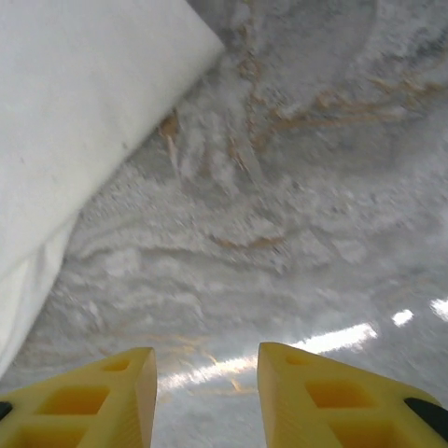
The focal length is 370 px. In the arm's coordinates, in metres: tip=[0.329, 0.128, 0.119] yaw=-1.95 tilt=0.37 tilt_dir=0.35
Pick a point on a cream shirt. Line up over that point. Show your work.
Cream shirt: pixel (14, 140)
Where the gripper would land: (254, 258)
Error right in the picture ~ -0.137 m
Error up in the picture ~ 0.066 m
Picture right, in the arm's axes = (cos(yaw), sin(yaw)) = (cos(-1.95), sin(-1.95)) = (-0.370, -0.929)
Picture up, in the arm's axes = (-sin(yaw), cos(yaw)) = (0.929, -0.370)
Move = error right * picture right + error up * picture up = -0.137 * (-0.370, -0.929) + 0.066 * (0.929, -0.370) = (0.112, 0.103) m
Target = tip + move = (0.329, 0.128) + (0.112, 0.103) = (0.441, 0.231) m
Length of the move = sqrt(0.112**2 + 0.103**2) = 0.152 m
Already lined up (within 0.02 m)? 0.152 >= 0.02, so no
